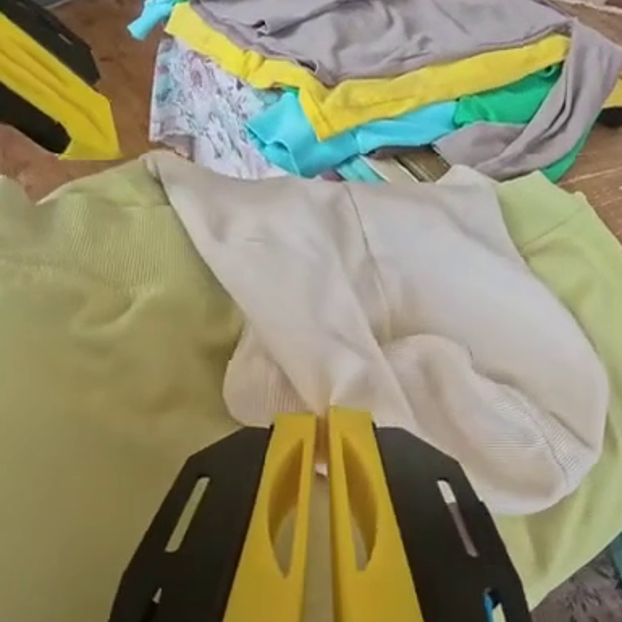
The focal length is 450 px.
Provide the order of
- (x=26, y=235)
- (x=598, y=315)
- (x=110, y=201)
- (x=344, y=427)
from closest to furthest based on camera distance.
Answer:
(x=344, y=427), (x=26, y=235), (x=110, y=201), (x=598, y=315)

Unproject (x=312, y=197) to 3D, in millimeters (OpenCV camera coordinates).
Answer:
(1, -82, 327)

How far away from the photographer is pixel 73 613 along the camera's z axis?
0.123 m

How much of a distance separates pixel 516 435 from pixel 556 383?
70mm

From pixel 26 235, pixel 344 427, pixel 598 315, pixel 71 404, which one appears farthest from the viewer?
pixel 598 315

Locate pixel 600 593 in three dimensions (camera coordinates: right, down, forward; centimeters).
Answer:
(30.7, 27.6, 34.7)

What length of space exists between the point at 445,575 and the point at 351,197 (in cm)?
30.4

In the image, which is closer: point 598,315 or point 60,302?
point 60,302

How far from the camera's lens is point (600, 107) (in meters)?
0.576

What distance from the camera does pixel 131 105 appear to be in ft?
4.929

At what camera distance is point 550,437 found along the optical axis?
219mm

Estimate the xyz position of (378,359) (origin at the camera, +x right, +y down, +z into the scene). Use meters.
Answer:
(0.038, 0.026, 0.249)

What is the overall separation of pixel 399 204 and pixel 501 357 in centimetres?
14.2

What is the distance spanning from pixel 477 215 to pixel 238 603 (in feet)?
1.194

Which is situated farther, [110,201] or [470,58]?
[470,58]

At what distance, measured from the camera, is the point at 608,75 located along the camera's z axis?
0.573 meters

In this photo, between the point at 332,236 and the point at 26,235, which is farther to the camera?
the point at 332,236

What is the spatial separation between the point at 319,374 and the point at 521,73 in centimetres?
59.0

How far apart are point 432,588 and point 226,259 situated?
0.227 m

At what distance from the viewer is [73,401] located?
0.189 metres

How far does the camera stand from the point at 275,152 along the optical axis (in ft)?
1.609

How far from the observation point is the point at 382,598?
62 millimetres

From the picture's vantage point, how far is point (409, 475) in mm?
90
